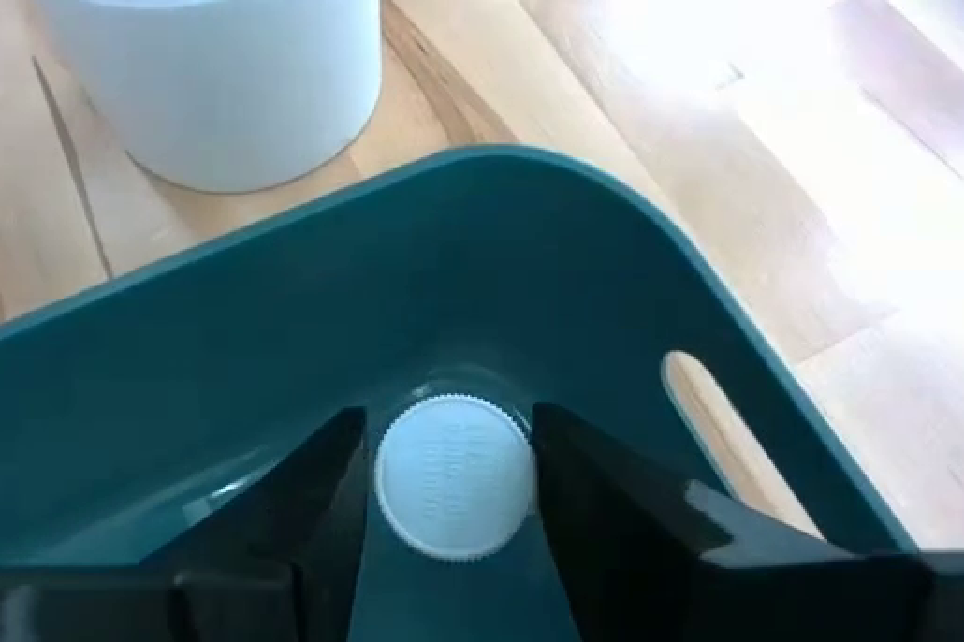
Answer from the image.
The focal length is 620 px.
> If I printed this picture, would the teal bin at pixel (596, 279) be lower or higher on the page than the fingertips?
higher
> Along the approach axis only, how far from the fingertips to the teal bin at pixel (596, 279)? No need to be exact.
2 cm
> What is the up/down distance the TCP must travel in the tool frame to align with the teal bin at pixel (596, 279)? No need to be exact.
2 cm up
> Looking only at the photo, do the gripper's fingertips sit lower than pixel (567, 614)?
no
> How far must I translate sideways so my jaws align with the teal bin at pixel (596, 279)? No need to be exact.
3 cm right
